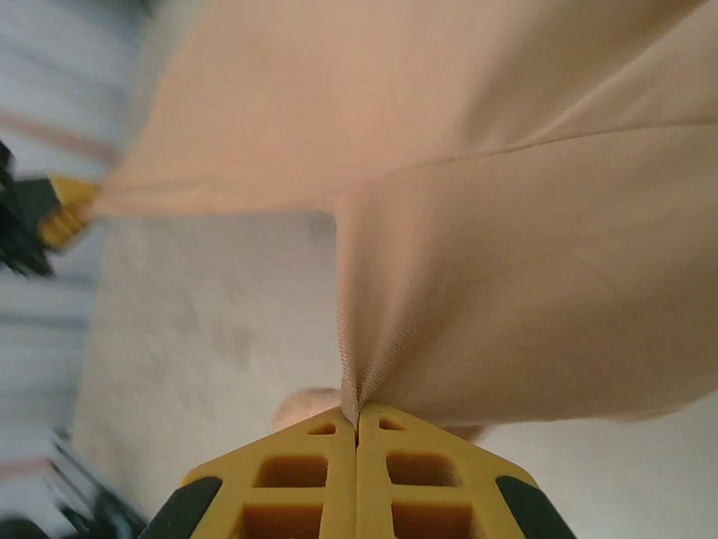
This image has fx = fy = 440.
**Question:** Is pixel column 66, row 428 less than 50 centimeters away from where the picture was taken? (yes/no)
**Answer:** No

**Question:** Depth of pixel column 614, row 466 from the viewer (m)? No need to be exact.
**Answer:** 0.20

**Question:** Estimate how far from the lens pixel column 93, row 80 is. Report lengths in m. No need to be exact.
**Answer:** 0.76

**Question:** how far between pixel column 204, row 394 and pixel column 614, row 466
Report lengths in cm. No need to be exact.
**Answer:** 36

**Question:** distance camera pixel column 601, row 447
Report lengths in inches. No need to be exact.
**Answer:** 8

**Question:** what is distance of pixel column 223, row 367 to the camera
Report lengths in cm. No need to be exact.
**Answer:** 42

